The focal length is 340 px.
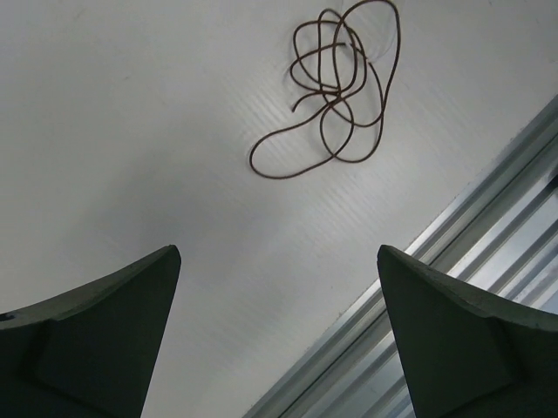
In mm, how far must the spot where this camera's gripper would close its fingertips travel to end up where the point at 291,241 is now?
95

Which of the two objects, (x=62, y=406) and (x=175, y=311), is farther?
(x=175, y=311)

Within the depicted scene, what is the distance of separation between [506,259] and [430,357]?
8.61 inches

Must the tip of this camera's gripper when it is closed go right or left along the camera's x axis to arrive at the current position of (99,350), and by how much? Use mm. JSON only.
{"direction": "left", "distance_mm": 42}

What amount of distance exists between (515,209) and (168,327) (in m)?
0.277

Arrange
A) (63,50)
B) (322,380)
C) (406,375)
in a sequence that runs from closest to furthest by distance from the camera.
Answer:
(406,375), (63,50), (322,380)

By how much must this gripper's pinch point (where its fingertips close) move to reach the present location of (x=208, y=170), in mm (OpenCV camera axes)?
(-40, -49, 78)

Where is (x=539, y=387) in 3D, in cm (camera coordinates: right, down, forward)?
(4.6, 2.9, 5.7)

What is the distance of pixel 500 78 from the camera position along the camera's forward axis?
23.1 centimetres

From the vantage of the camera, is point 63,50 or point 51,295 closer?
point 63,50

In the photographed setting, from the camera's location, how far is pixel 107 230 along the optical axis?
22.9 centimetres

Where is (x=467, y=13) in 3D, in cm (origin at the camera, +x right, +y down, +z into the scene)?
(13.1, -13.5, 21.9)

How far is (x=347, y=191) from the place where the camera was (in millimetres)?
239

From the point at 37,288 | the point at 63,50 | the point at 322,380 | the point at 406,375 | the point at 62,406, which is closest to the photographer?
the point at 62,406

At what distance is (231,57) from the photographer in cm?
21.4

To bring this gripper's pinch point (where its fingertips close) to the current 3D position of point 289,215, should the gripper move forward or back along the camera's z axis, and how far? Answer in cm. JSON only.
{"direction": "forward", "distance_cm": 8.9}

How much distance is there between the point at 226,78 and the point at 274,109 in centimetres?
3.6

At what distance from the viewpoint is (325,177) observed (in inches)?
9.27

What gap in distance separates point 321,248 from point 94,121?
0.172 m

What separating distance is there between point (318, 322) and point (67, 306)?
204mm

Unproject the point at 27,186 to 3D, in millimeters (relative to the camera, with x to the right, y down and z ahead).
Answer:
(-156, -20, 220)

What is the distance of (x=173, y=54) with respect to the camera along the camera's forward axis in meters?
0.212

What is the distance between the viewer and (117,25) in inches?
8.13

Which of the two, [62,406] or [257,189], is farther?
[257,189]

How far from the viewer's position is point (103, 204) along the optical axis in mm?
226

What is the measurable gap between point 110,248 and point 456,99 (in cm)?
25.9

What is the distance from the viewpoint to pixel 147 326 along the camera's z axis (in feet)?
0.382
